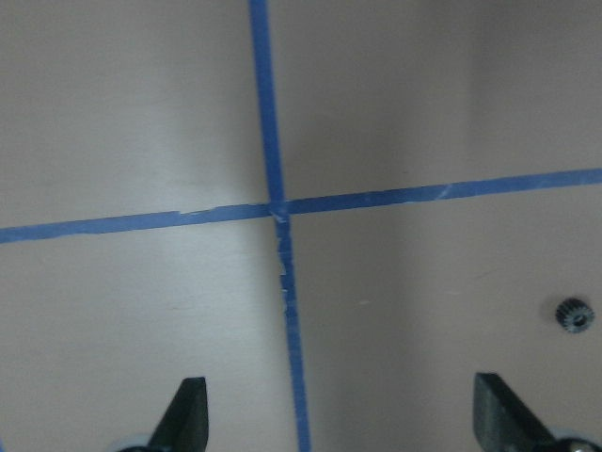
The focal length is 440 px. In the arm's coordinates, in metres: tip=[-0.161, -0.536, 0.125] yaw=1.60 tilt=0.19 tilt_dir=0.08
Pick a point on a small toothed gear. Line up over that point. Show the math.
Small toothed gear: pixel (576, 315)
Where the gripper would land: (320, 253)
Offset right in the picture ≈ 0.176 m
Offset up in the picture ≈ -0.049 m
Picture right, in the arm's axes = (cos(yaw), sin(yaw)) = (cos(1.60), sin(1.60)) = (-0.029, 1.000)
Picture up, in the arm's axes = (-sin(yaw), cos(yaw)) = (-1.000, -0.029)
Move = offset right · picture right + offset up · picture up = 0.176 · (-0.029, 1.000) + (-0.049) · (-1.000, -0.029) = (0.044, 0.177) m
Goal = tip + move = (-0.161, -0.536) + (0.044, 0.177) = (-0.117, -0.359) m
Distance to move = √(0.044² + 0.177²) = 0.182 m
Lined up before the move (within 0.02 m)? 0.182 ≥ 0.02, so no
